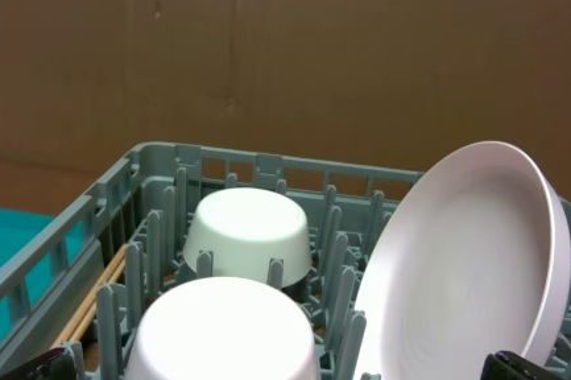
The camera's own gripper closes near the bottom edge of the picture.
(1) Still short of the cup at pixel (223, 354) after the jaws advance 23cm straight ahead?
Solution: no
(2) If the gripper were to line up with the cup at pixel (223, 354), would it shift left or right?
Solution: Confirmed: left.
(3) Approach-axis distance from fingertips to the bowl at pixel (249, 222), please.
Solution: It's 25.1cm.
(4) Gripper pointing at the bowl at pixel (249, 222) with under 3.5cm of offset from its axis?
Solution: no
